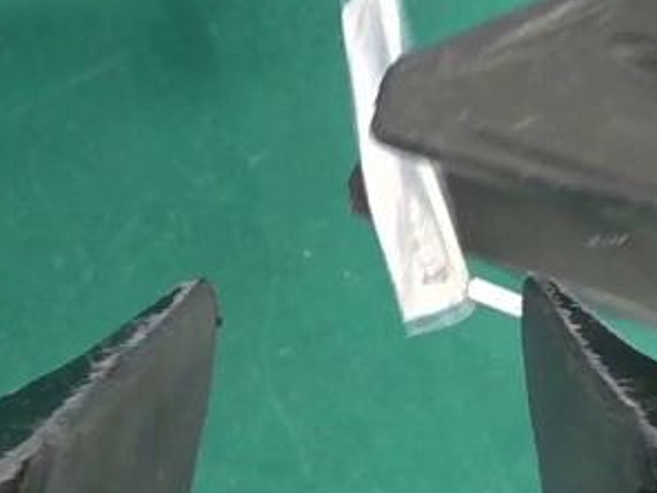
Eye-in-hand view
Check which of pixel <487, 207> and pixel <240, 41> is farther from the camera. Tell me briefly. Between pixel <487, 207> and pixel <240, 41>, the object deeper in the scene is pixel <240, 41>.
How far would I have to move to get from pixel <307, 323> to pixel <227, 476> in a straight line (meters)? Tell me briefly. As the crow flies, pixel <307, 323> to pixel <227, 476> is 0.060 m.
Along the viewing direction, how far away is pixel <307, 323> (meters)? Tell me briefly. Looking through the camera, pixel <307, 323> is about 0.330 m away.
